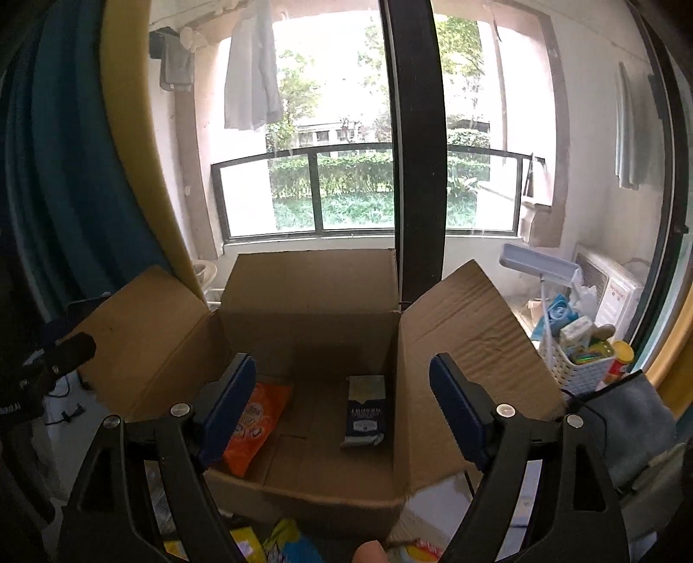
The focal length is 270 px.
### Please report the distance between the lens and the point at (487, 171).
Around 1.639 m.

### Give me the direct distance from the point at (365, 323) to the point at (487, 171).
That's roughly 1.850 m.

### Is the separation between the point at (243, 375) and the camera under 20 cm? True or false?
True

